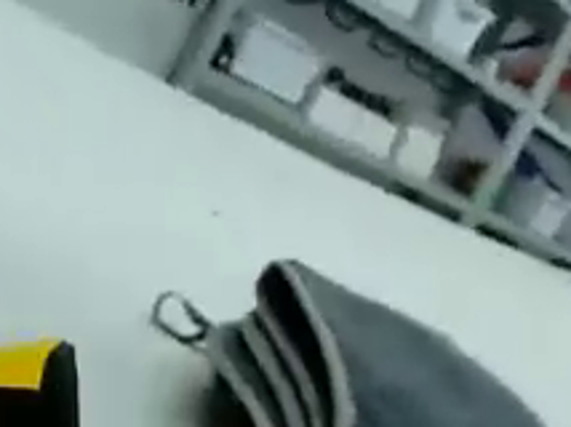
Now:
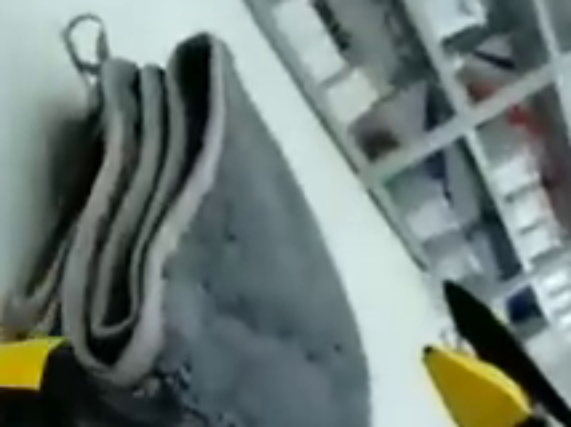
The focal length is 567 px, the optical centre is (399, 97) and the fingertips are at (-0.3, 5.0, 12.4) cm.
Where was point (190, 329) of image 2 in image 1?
out of view
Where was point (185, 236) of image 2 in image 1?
out of view
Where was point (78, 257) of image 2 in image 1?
out of view
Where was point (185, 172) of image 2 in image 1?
[328, 414]
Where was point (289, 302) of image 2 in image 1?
out of view
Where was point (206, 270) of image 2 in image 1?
out of view
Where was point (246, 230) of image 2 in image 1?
[408, 426]
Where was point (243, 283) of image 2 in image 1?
out of view
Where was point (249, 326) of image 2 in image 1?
out of view
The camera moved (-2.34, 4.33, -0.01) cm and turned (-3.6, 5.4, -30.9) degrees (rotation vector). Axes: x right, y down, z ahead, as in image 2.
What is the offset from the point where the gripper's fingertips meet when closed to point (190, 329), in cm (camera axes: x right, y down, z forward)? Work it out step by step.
In image 1: out of view, so can't triangulate
Estimated depth ≈ 14.3 cm
Right of the camera ≈ -5.9 cm
Down from the camera ≈ 6.5 cm
Offset = (right, down, depth) − fingertips = (-5.9, 6.5, 14.3) − (-0.3, 5.0, 12.4) = (-5.6, 1.5, 1.9) cm
Between the fingers? no
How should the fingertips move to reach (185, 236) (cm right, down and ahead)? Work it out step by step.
In image 1: out of view, so can't triangulate
Estimated depth ≈ 15.8 cm
Right of the camera ≈ -6.4 cm
Down from the camera ≈ 4.1 cm
Offset = (right, down, depth) − fingertips = (-6.4, 4.1, 15.8) − (-0.3, 5.0, 12.4) = (-6.1, -0.9, 3.4) cm
Between the fingers? no
